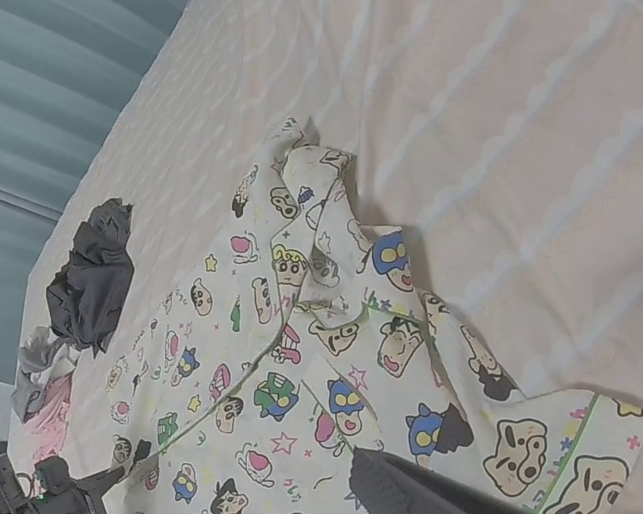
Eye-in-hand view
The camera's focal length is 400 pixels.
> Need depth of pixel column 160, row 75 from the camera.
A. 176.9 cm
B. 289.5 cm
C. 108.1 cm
C. 108.1 cm
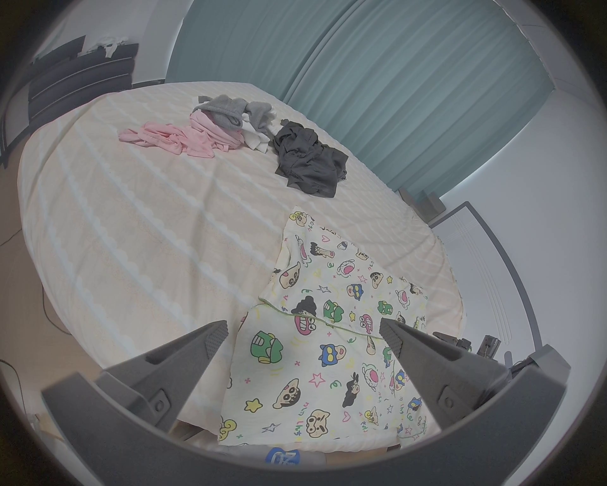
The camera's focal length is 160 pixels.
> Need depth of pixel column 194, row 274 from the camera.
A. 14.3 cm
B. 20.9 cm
B. 20.9 cm
